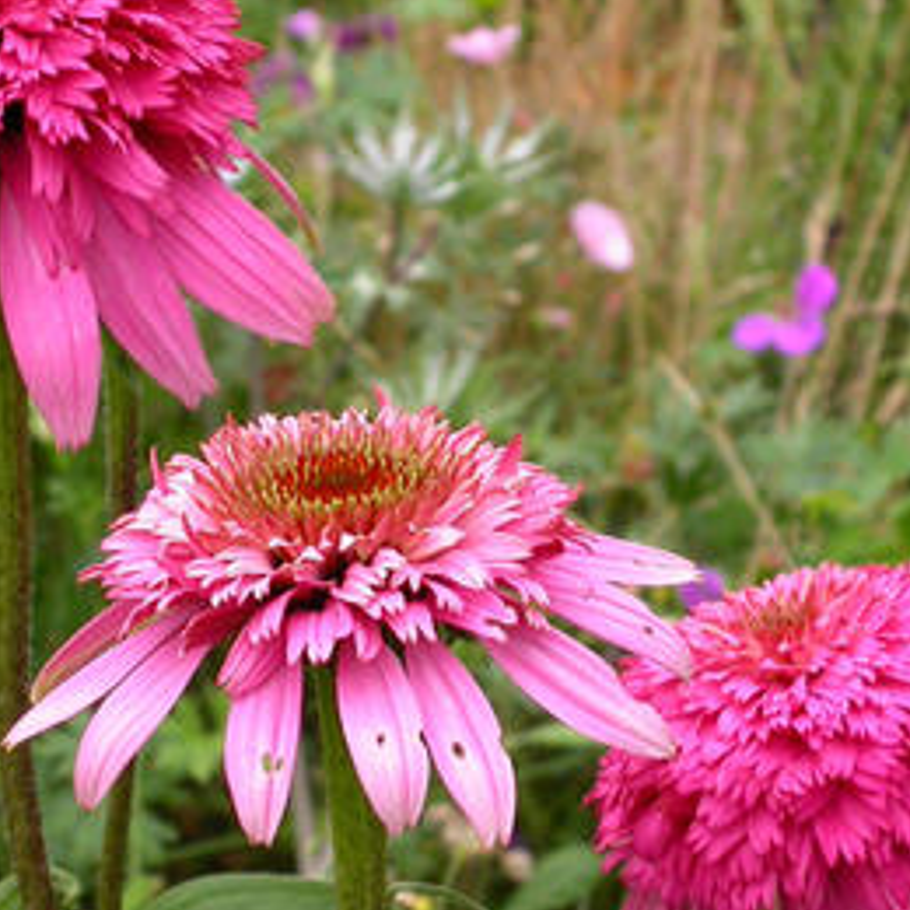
Depth to the spot at (736, 698), please. Report lengths in millimeters.
That's 405 mm.

Range to the green stem at pixel (26, 782) (millimeters)?
I'd estimate 393 mm.

From the camera, how far is the drooping petal at pixel (47, 323) (millimeters)?
Depth: 367 mm.

the camera and the spot at (796, 607) less than 260 mm apart? (Y/N)
N

Where along the depth axis is the spot at (803, 684), counting from the camera (millimeters)?
That's 401 mm.

I want to know how far the spot at (516, 526) is from the camera. Report lengths in millimeters.
Its depth is about 369 mm.

Q: distance between the spot at (796, 607) and the drooping petal at pixel (47, 323) (millimeters)?
I get 109 mm.

